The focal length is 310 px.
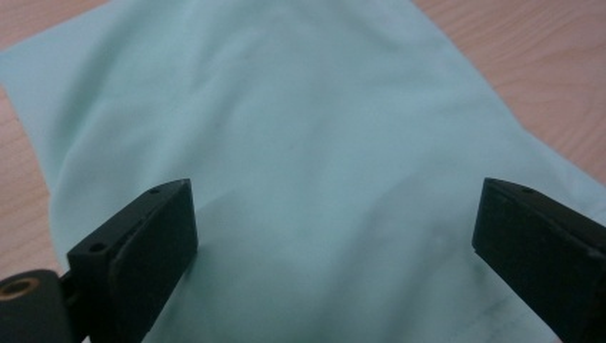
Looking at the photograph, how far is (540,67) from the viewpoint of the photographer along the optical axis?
148 millimetres

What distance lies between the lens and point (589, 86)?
14.6cm

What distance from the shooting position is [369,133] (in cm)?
13.3

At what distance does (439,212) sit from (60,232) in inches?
5.65

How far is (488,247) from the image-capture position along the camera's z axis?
8.6 centimetres

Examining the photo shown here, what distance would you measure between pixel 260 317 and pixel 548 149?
138 mm

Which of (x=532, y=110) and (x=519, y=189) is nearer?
(x=519, y=189)

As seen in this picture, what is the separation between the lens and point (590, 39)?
6.12 inches

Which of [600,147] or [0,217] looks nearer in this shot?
[0,217]

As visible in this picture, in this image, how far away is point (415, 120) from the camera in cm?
13.6

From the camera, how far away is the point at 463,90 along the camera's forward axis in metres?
0.142

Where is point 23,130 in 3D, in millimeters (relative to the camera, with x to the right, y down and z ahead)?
(-114, -17, 125)

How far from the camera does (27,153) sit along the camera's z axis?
12.2cm

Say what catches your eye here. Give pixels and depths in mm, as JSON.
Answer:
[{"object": "cloth", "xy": [300, 143], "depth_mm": 129}]

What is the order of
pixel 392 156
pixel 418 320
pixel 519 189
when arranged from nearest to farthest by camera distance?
pixel 519 189
pixel 418 320
pixel 392 156

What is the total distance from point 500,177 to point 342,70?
0.270 ft

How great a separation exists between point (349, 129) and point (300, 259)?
5.8cm

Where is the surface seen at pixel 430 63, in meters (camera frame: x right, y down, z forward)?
(0.060, -0.051, 0.146)
